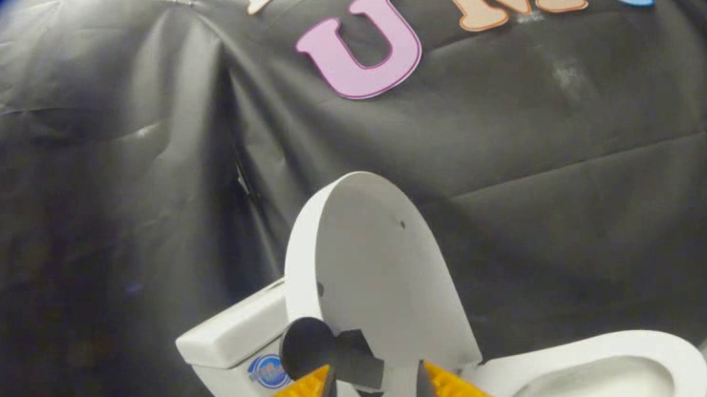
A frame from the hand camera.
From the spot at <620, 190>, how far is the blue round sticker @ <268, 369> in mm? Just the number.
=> 724
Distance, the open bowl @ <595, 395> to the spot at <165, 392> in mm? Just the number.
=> 822
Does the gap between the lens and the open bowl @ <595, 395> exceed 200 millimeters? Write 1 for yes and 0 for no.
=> 1
